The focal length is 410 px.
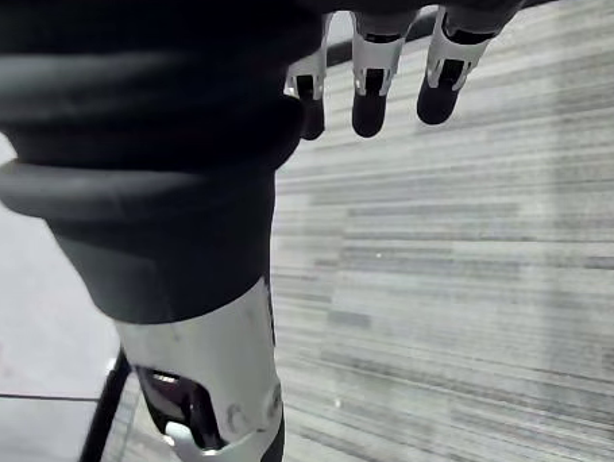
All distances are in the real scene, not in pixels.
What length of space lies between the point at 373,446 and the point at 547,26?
73.3 cm

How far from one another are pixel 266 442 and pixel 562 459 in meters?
0.56

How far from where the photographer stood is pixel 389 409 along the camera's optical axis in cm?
61.2

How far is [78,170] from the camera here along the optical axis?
0.05 meters

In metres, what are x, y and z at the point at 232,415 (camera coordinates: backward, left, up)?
(-0.076, 0.014, -0.033)

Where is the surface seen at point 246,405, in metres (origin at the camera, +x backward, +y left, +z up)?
(-0.077, 0.011, -0.032)

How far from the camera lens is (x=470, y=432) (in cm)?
54.8

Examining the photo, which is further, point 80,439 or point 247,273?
point 80,439

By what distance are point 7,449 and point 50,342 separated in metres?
0.20

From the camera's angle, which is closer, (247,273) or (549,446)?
(247,273)

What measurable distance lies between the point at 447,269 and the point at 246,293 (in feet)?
2.00

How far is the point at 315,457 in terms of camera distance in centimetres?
65.0

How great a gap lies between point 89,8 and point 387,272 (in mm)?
666

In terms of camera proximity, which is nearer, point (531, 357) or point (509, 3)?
point (509, 3)

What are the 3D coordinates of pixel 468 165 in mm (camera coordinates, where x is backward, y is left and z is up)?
(-665, -267, 109)

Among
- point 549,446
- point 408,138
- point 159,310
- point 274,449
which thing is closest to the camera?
point 159,310

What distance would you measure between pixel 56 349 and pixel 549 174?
96.9 cm

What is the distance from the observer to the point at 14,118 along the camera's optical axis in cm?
4.9

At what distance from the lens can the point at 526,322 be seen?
0.55 meters

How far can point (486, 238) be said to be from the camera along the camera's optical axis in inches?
24.13

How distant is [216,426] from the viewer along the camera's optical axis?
0.07m

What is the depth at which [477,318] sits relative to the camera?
1.921ft

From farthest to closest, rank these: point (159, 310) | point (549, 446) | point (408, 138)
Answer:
1. point (408, 138)
2. point (549, 446)
3. point (159, 310)
